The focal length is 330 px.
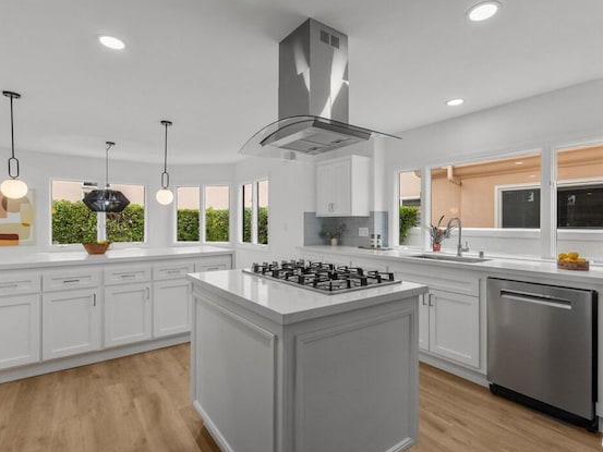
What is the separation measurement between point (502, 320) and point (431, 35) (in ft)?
7.07

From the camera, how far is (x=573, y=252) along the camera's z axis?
110 inches

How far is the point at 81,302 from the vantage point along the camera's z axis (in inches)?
126

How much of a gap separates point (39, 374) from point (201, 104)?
116 inches

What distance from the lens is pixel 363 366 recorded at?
1648mm

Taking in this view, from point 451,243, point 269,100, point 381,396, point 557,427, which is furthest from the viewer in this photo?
point 451,243

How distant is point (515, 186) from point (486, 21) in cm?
196

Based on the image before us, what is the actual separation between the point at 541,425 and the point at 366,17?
286 cm

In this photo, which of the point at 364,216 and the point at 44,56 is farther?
the point at 364,216

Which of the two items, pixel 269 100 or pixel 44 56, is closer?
pixel 44 56

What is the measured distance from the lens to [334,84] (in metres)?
2.02

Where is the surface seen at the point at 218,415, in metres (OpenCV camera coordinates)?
(-0.49, 1.14, 1.98)

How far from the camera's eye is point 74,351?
315cm

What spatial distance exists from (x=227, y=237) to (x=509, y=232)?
5029mm

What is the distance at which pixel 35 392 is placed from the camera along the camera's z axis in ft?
8.98

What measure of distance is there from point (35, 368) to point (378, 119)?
420cm

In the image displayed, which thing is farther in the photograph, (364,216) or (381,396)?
(364,216)

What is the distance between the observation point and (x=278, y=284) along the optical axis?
1977mm

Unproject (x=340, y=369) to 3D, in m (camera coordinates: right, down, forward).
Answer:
(0.19, 0.69, 1.57)

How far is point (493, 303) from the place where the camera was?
2.63 metres

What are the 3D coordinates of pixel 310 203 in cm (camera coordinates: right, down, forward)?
(13, -33, 476)

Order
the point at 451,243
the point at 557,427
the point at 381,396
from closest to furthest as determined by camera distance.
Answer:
1. the point at 381,396
2. the point at 557,427
3. the point at 451,243

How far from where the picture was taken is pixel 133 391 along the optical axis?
2.73 meters
